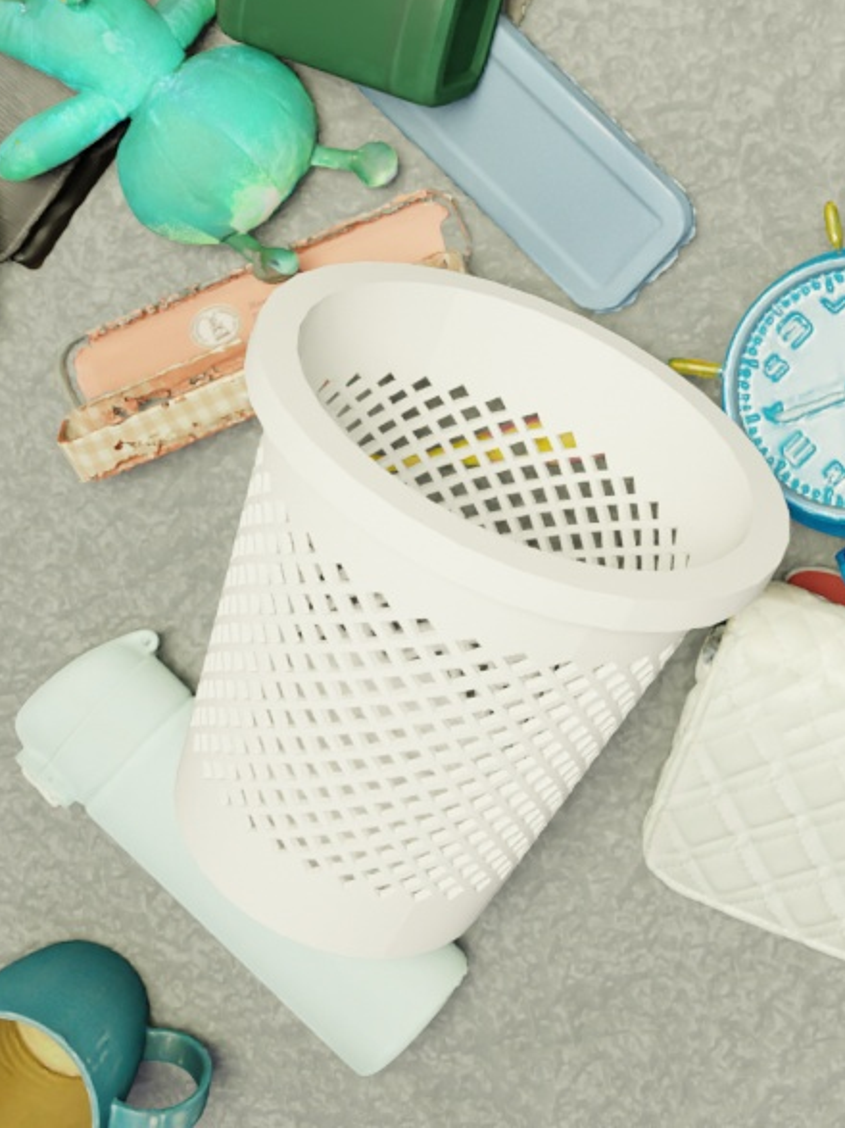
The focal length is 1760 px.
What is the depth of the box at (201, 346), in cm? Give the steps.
Opposite edges: (56, 433), (467, 256)
Real size parallel to the image plane: about 18.4 cm
Size in pixels = sqrt((467 - 56)^2 + (433 - 256)^2) = 447 px
Depth = focal length * real size / size in pixels = 1760 * 18.4 / 447 = 72.4 cm
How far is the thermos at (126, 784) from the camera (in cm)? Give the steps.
Opposite edges: (54, 673), (412, 1042)
Real size parallel to the image plane: about 21.3 cm
Size in pixels = sqrt((412 - 54)^2 + (1042 - 673)^2) = 514 px
Depth = focal length * real size / size in pixels = 1760 * 21.3 / 514 = 72.9 cm
